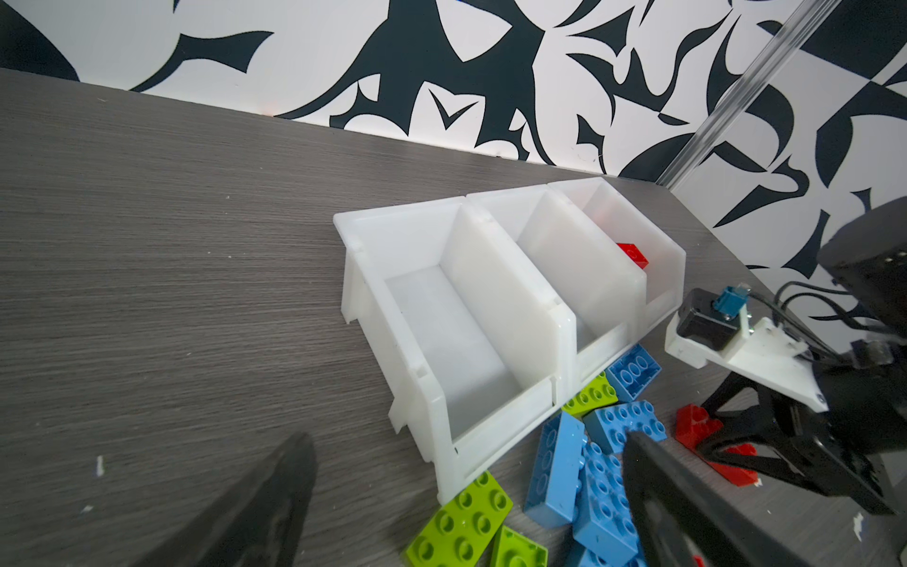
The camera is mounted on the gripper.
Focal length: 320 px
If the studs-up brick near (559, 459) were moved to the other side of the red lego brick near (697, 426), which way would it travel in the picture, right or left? right
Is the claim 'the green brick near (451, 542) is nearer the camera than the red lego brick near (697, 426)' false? no
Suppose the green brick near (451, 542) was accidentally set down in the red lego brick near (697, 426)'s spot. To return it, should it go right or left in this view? left
